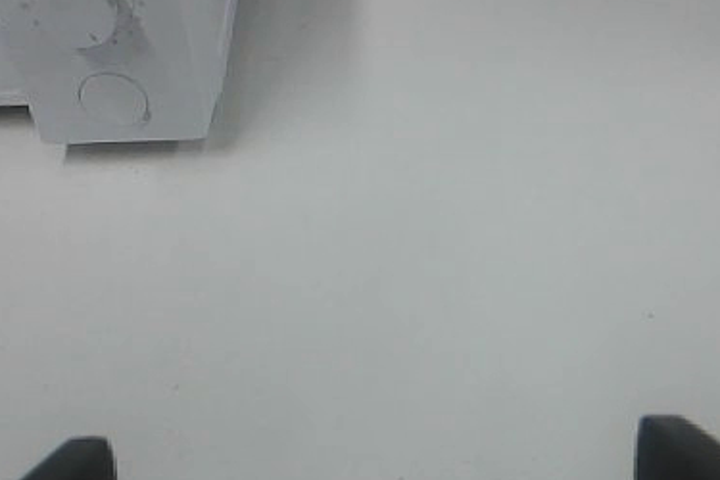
Width of the round button located at 114,98 please. (Unit: mm) Tell me briefly. Answer: My estimate is 33 millimeters.
How far away does the round button located at 114,98 sit from the point where this was shot? (Unit: mm) Tell me briefly. Answer: I'd say 491 millimeters.
